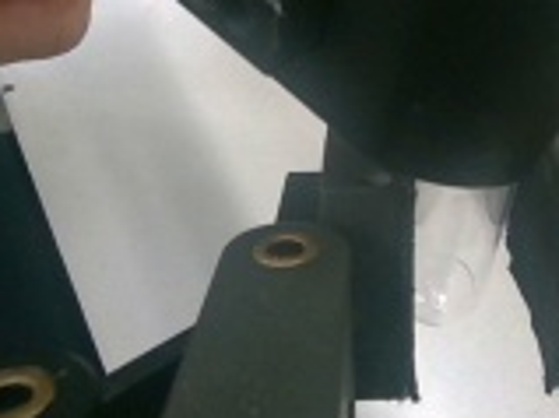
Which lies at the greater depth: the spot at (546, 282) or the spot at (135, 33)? spot at (135, 33)
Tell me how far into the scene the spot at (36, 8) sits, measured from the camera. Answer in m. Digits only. 0.143
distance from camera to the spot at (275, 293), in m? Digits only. 0.070
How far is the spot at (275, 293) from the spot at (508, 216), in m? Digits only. 0.037
